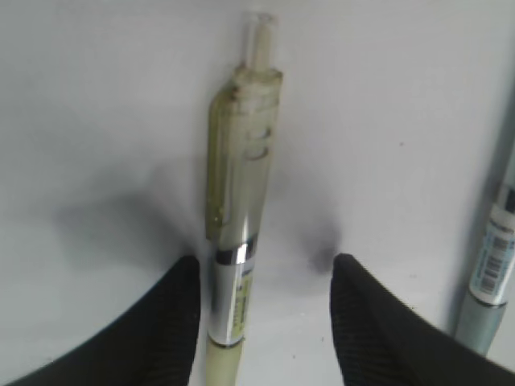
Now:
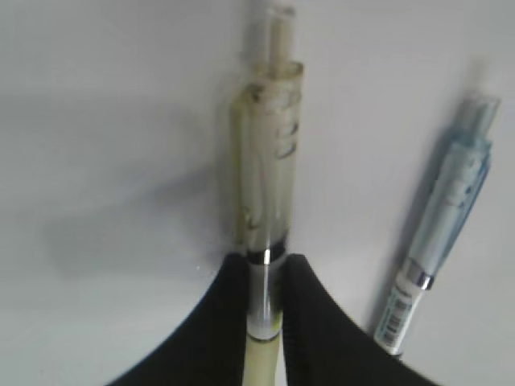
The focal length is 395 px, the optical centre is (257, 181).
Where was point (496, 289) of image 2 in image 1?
out of view
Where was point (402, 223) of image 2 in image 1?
[492, 145]
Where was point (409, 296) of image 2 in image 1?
[511, 231]
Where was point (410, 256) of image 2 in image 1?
[507, 183]
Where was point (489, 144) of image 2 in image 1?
out of view
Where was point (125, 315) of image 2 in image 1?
hidden
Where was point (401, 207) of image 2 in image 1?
[488, 123]
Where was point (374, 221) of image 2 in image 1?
[457, 145]
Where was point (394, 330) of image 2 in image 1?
[495, 275]
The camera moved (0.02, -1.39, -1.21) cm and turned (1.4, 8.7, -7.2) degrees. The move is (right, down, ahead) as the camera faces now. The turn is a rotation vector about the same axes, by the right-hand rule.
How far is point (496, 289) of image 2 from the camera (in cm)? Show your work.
In image 1: out of view, so can't triangulate
Estimated depth ≈ 15.5 cm
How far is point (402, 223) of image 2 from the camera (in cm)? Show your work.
In image 1: (492, 145)
Lens distortion: small
With the camera's turn undone = (492, 145) rotated by (-1.4, -8.7, 7.2) degrees = (419, 181)
Shift in y = 181 - 223 = -42 px
Pixels from centre = 181 - 181 = 0 px
Depth = (focal length × move down - pixels from centre × move ahead) / shift = (395 × (-1.39) - 0 × (-1.21)) / (-42) = (-549.05 - 0) / (-42) = -549.05 / (-42) = 13.1 cm
